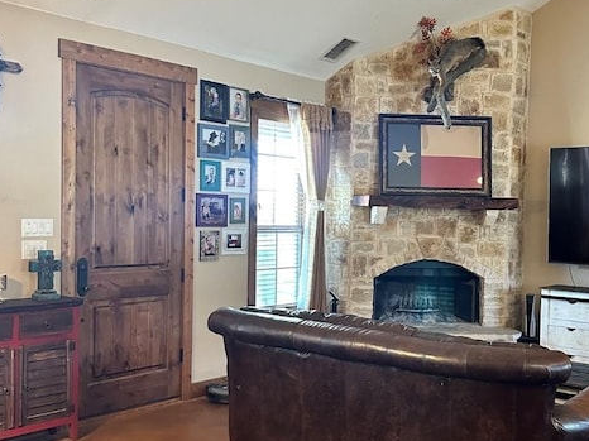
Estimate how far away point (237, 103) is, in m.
5.871
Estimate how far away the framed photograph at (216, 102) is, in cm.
566.4
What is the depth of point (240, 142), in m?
5.879
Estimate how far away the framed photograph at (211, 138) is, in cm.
565.2
